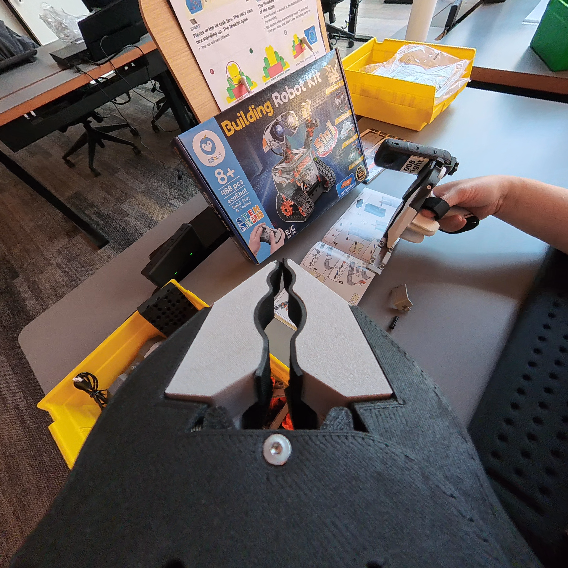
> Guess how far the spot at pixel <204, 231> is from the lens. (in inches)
about 21.0 inches
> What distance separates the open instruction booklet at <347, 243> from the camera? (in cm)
about 46.2 centimetres
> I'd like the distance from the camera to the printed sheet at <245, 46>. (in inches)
about 15.3 inches
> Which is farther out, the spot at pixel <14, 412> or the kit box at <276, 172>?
the spot at pixel <14, 412>
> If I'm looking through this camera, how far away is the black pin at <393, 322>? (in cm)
about 37.5 centimetres
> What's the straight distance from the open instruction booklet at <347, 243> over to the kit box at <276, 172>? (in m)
about 0.184 metres
